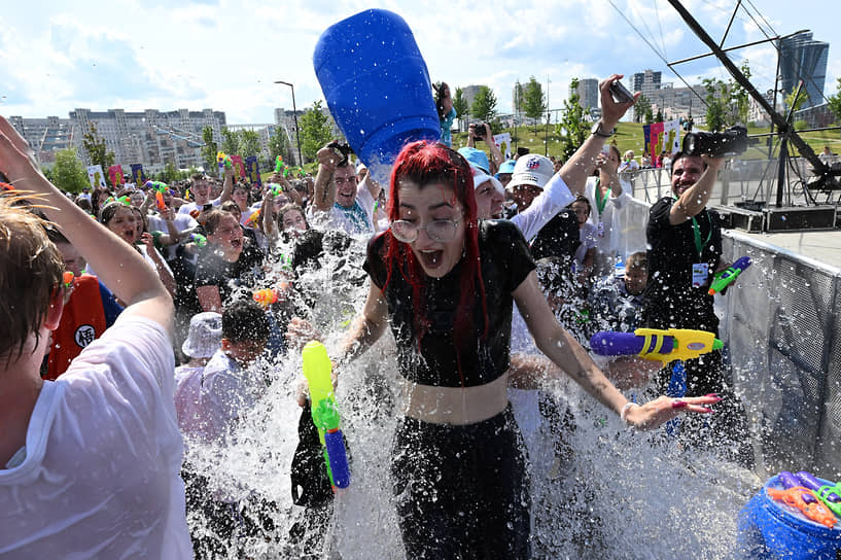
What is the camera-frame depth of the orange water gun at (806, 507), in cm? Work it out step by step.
Opposite edges: (769, 487), (836, 523)
Real size parallel to the image plane ≈ 34.6 cm
Apparent size = sqrt((836 - 769)^2 + (523 - 487)^2) = 76 px
Focal length ≈ 490 px
Depth = focal length * real size / apparent size = 490 * 34.6 / 76 = 223.1 cm
